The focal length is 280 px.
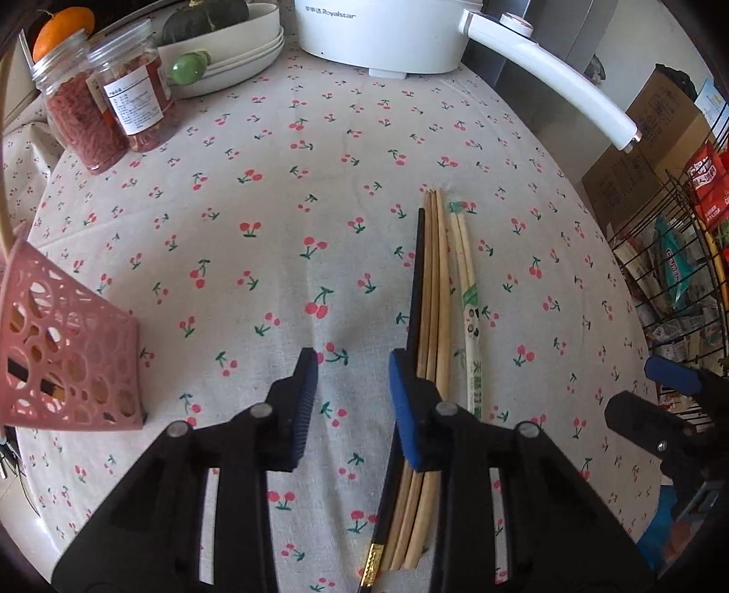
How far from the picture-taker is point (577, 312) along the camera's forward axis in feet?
0.513

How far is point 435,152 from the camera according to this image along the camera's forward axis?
20.2cm

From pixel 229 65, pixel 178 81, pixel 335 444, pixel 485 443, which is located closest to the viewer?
pixel 485 443

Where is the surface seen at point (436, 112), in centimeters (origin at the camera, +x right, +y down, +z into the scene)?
(8.2, -16.9, 22.7)

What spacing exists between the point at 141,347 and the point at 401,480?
15.8 centimetres

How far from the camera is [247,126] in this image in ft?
0.645

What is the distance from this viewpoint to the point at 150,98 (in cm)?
14.2

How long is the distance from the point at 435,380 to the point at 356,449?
0.052 meters

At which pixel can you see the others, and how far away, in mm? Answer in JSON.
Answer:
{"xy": [433, 283], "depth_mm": 152}

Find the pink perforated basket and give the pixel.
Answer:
(68, 365)

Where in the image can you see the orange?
(62,27)

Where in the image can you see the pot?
[377,32]

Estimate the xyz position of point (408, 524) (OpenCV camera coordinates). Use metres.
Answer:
(0.028, 0.117, 0.099)

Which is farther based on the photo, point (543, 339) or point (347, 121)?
point (347, 121)

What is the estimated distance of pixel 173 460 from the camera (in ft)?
0.171

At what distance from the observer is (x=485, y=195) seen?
18.9 cm

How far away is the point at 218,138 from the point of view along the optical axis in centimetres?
19.0

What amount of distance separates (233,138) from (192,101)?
107 mm

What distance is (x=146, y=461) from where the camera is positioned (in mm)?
50

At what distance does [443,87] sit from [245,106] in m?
0.217

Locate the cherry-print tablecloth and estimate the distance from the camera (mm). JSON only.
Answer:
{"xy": [273, 205], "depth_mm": 169}

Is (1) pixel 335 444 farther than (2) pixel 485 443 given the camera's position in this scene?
Yes
